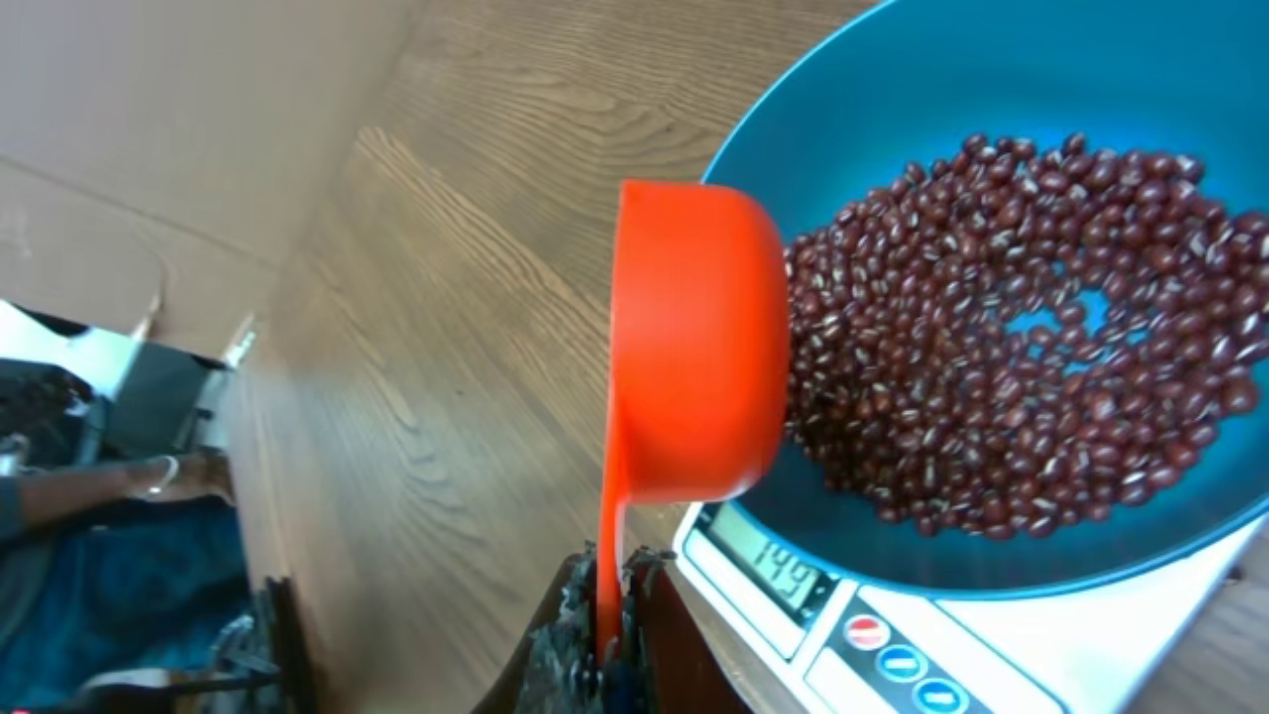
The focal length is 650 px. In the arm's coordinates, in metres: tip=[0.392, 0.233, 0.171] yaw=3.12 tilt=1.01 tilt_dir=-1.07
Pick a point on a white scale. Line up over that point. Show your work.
White scale: at (869, 651)
Spot straight below the gripper: (932, 611)
Offset right in the image ≈ -0.025 m
Offset up in the image ≈ -0.013 m
Image right, in the arm's axes = (cos(yaw), sin(yaw)) = (cos(3.12), sin(3.12)) = (-1.000, 0.022)
Image up, in the arm's axes = (-sin(yaw), cos(yaw)) = (-0.022, -1.000)
Move = offset right · image right + offset up · image up = -0.025 · (-1.000, 0.022) + (-0.013) · (-0.022, -1.000) = (0.025, 0.012) m
Goal = tip + move = (0.392, 0.233) + (0.025, 0.012) = (0.417, 0.245) m
Distance to move = √(0.025² + 0.012²) = 0.028 m
Lined up before the move (within 0.02 m)? 0.028 ≥ 0.02, so no
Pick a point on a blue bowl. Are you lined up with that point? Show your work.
Blue bowl: at (1135, 72)
Spot straight below the gripper: (932, 611)
Offset right in the image ≈ 0.088 m
Offset up in the image ≈ 0.134 m
Image right, in the arm's axes = (cos(yaw), sin(yaw)) = (cos(3.12), sin(3.12)) = (-1.000, 0.022)
Image up, in the arm's axes = (-sin(yaw), cos(yaw)) = (-0.022, -1.000)
Move = offset right · image right + offset up · image up = 0.088 · (-1.000, 0.022) + 0.134 · (-0.022, -1.000) = (-0.091, -0.132) m
Goal = tip + move = (0.392, 0.233) + (-0.091, -0.132) = (0.301, 0.101) m
Distance to move = √((-0.091)² + (-0.132)²) = 0.160 m
Lined up (within 0.02 m)? 0.160 ≥ 0.02, so no
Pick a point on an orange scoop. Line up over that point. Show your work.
Orange scoop: at (698, 338)
Spot straight below the gripper: (932, 611)
Offset right in the image ≈ 0.014 m (as if seen from straight overhead; perspective puts the point's pixel left of the landing spot)
Offset up in the image ≈ 0.036 m
Image right, in the arm's axes = (cos(yaw), sin(yaw)) = (cos(3.12), sin(3.12)) = (-1.000, 0.022)
Image up, in the arm's axes = (-sin(yaw), cos(yaw)) = (-0.022, -1.000)
Move = offset right · image right + offset up · image up = 0.014 · (-1.000, 0.022) + 0.036 · (-0.022, -1.000) = (-0.015, -0.036) m
Goal = tip + move = (0.392, 0.233) + (-0.015, -0.036) = (0.377, 0.197) m
Distance to move = √((-0.015)² + (-0.036)²) = 0.039 m
Lined up before the move (within 0.02 m)? 0.039 ≥ 0.02, so no
